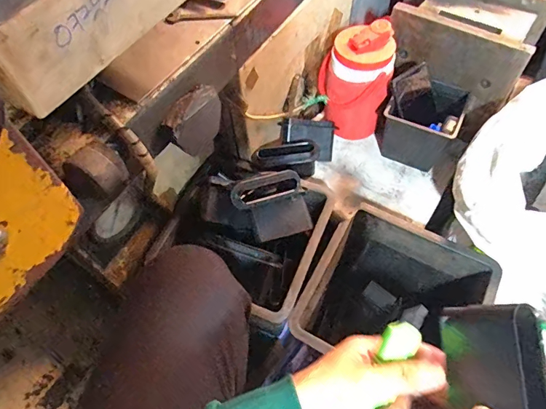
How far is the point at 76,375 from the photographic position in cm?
78.7

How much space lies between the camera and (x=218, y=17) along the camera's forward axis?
0.547 m

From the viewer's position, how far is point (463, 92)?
77.8 cm

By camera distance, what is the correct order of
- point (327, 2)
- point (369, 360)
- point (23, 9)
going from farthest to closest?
point (327, 2)
point (369, 360)
point (23, 9)

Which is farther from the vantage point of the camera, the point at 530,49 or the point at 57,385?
the point at 57,385

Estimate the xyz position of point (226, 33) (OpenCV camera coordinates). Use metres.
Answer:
(-0.062, -0.227, 0.542)

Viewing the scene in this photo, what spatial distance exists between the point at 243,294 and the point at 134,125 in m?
0.243

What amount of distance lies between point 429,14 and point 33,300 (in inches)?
35.67

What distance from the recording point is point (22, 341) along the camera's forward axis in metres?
0.757

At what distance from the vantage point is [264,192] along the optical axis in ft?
2.217

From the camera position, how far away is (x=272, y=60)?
0.689 meters

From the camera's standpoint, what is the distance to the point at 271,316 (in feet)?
2.035

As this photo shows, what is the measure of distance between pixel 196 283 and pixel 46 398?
50.5cm

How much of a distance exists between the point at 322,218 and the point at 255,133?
206 mm

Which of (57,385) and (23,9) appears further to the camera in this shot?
(57,385)

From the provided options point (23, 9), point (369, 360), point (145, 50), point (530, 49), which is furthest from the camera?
point (530, 49)

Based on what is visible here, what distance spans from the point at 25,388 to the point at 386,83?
0.868 metres

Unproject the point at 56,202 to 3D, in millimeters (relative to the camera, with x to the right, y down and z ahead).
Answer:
(-193, -2, 364)

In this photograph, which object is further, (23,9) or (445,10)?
(445,10)

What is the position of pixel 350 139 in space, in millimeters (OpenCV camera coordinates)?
(163, -137, 861)

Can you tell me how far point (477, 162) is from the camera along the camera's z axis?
669 mm

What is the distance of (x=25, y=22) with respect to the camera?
0.295 metres

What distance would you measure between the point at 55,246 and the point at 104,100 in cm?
19.0
